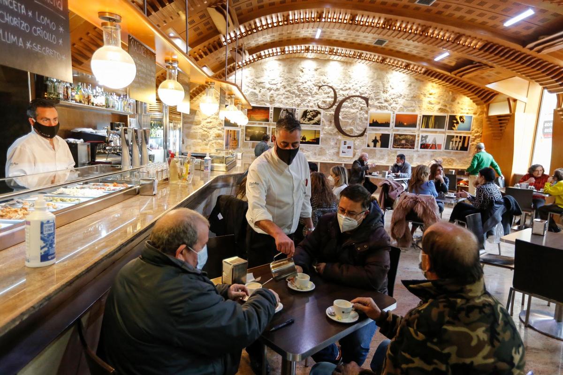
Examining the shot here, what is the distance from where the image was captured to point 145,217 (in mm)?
2432

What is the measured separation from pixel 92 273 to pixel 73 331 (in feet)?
0.85

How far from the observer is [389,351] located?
4.82 ft

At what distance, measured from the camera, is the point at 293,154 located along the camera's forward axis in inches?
114

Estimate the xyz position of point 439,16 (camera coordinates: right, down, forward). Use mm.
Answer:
(3176, -3430, 6883)

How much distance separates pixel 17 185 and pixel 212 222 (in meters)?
1.69

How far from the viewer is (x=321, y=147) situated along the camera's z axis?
11914mm

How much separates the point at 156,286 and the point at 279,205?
5.77 ft

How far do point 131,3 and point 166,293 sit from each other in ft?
6.29

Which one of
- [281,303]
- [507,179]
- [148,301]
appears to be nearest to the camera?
[148,301]

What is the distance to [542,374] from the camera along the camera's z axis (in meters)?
2.84

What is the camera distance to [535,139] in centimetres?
1065

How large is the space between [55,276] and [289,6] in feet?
22.0

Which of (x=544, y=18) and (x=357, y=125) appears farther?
(x=357, y=125)

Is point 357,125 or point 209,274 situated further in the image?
point 357,125

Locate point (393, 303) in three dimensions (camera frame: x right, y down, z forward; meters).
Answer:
(0.65, 0.67, 1.99)

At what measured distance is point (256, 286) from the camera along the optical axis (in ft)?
6.57

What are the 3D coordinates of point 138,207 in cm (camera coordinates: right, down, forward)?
(-113, 16, 271)

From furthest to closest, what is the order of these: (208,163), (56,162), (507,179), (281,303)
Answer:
(507,179) → (208,163) → (56,162) → (281,303)

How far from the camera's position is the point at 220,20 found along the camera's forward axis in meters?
5.76

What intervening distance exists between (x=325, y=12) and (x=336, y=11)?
26 centimetres

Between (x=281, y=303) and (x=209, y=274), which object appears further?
(x=209, y=274)

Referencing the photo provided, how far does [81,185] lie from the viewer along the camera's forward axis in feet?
9.25
